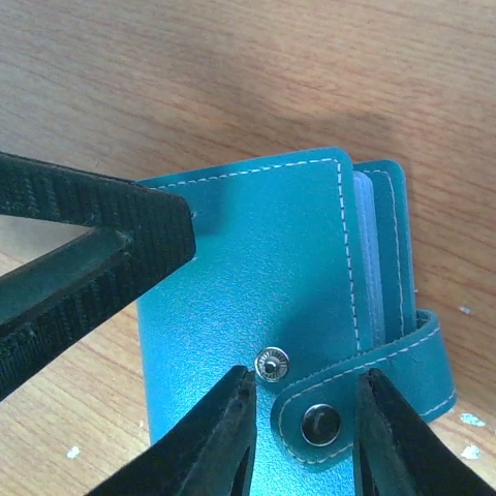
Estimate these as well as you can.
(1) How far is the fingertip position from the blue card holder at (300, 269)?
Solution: About 0.028 meters.
